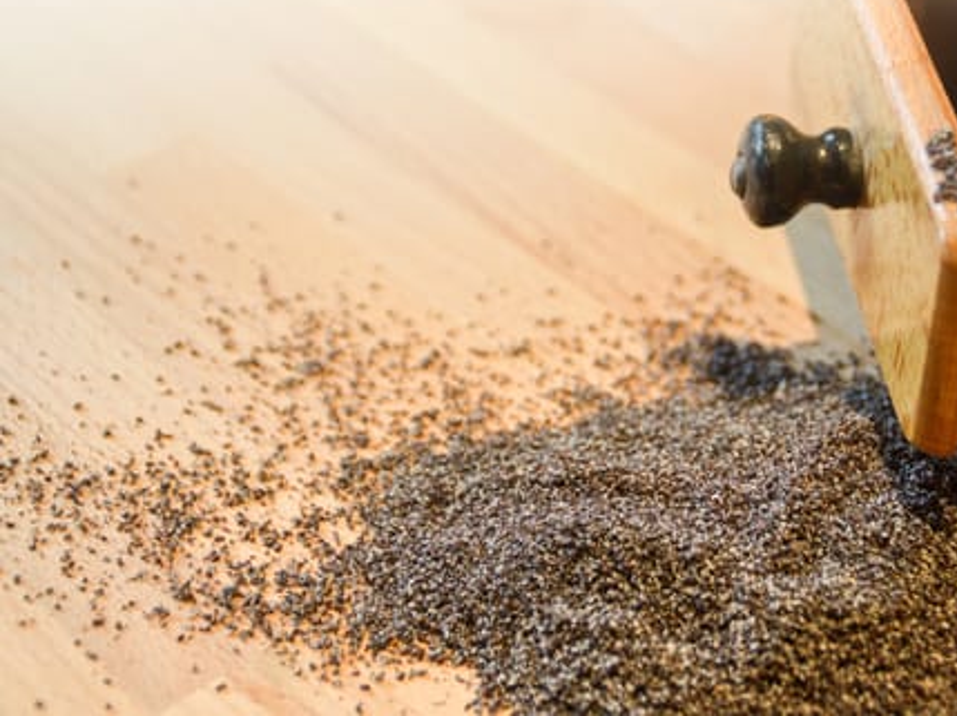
the black knob depth (from camera): 385 millimetres
required jaw opening for the black knob: 15 millimetres
longest extent of the black knob: 21 millimetres
